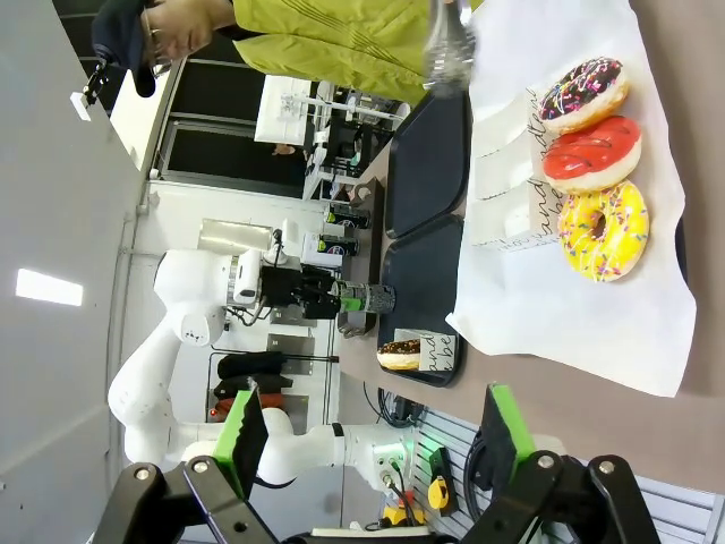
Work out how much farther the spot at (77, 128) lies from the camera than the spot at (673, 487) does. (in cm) 176
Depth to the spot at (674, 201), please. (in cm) 24
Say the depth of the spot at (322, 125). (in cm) 316
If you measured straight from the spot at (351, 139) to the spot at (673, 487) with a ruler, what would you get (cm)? 328
